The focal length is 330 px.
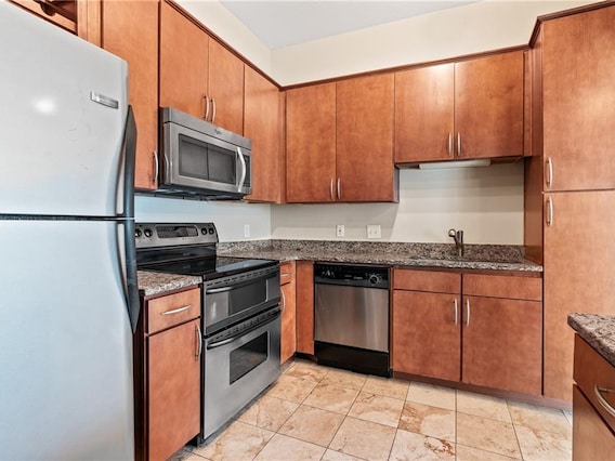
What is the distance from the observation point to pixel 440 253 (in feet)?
8.75

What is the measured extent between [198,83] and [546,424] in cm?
286

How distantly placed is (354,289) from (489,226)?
1176 millimetres

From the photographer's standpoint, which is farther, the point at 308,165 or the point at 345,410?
the point at 308,165

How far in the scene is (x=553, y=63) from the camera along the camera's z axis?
1872 mm

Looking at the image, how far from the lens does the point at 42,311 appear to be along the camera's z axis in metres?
0.97

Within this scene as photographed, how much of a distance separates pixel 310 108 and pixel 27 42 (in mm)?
2160

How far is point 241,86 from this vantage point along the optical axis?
96.1 inches

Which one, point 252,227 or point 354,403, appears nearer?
point 354,403

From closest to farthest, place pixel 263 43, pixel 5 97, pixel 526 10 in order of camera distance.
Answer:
pixel 5 97 → pixel 526 10 → pixel 263 43

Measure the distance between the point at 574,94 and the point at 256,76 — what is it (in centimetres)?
214

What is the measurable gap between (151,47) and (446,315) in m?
2.37

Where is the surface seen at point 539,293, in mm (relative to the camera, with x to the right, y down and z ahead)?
(1424, 387, 1948)

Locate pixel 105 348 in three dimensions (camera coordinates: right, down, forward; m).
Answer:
(-0.69, 0.41, 1.15)

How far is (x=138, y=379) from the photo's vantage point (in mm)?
1372

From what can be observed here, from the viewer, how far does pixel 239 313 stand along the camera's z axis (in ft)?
6.17

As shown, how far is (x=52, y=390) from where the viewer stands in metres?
1.00

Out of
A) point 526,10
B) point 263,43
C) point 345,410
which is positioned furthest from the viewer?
point 263,43

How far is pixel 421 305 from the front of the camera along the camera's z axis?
225cm

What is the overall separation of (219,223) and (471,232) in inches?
80.2

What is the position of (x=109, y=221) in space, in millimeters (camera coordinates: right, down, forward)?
(-676, -32, 1155)

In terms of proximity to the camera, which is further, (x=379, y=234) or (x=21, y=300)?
(x=379, y=234)

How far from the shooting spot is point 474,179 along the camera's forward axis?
2.56 m
